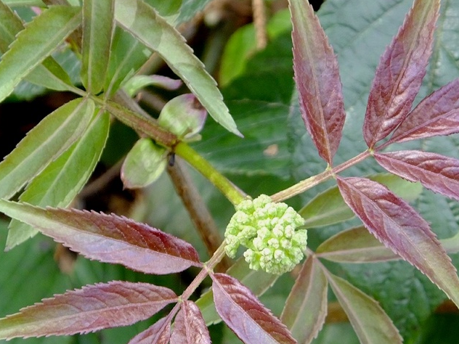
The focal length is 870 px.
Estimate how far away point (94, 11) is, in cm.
19.8
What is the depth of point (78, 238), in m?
0.19
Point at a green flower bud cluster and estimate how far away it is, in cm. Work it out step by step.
Position in the image: (267, 235)
Edges: (233, 215), (303, 257)
Span in the image = sqrt((303 - 233)^2 + (257 - 215)^2) = 82 px
Actual span: about 1.8 cm
Distance = focal length * actual span / span in the image = 870 * 1.8 / 82 = 19.1 cm
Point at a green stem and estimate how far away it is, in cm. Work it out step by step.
Position in the image: (173, 147)
Edges: (94, 96), (245, 198)
Span in the image = sqrt((245 - 94)^2 + (198 - 96)^2) = 182 px
Actual span: about 4.4 cm
Distance = focal length * actual span / span in the image = 870 * 4.4 / 182 = 21.0 cm
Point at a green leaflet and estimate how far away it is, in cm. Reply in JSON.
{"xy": [375, 250], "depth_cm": 22.5}
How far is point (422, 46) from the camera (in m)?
0.19
